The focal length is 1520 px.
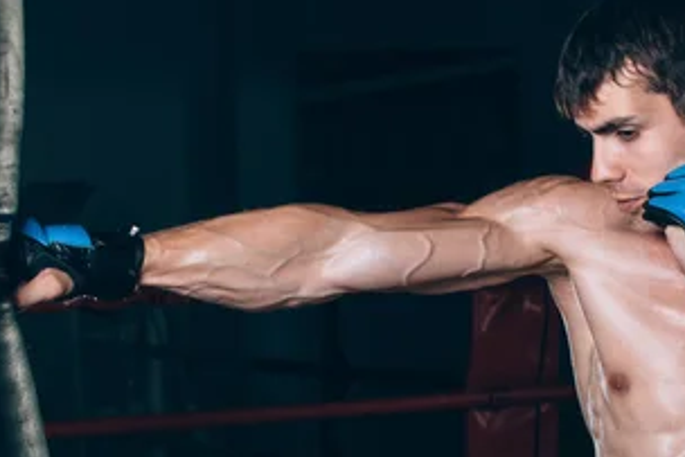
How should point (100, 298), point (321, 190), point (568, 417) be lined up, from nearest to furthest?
1. point (100, 298)
2. point (568, 417)
3. point (321, 190)

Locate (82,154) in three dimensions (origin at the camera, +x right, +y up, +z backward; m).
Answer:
(-1.25, 0.36, -7.39)

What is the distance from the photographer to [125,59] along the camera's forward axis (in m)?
7.49

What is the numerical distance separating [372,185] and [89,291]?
6.20m

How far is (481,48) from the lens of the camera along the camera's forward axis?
8.07 meters

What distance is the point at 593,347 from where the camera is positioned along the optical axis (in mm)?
2018

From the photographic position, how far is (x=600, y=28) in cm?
190

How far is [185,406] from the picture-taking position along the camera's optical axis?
5196mm

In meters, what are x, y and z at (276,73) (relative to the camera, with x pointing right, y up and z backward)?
(-0.33, 0.77, -7.61)

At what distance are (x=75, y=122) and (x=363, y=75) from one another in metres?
1.51

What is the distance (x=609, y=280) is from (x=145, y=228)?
5.55 m

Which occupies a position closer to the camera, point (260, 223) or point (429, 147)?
point (260, 223)

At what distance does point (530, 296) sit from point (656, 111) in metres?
1.24

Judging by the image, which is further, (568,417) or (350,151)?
(350,151)

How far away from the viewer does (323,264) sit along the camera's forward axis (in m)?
1.90

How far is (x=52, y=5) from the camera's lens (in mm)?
7395

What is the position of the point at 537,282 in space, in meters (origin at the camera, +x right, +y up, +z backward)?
(0.39, -0.11, -3.03)

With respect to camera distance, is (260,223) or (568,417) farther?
(568,417)

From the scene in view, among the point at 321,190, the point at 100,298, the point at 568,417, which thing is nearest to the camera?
the point at 100,298

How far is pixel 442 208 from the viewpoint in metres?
2.07

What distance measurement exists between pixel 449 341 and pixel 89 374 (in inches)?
79.1

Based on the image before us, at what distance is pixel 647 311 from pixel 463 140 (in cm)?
614

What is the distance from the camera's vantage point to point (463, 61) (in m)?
8.07
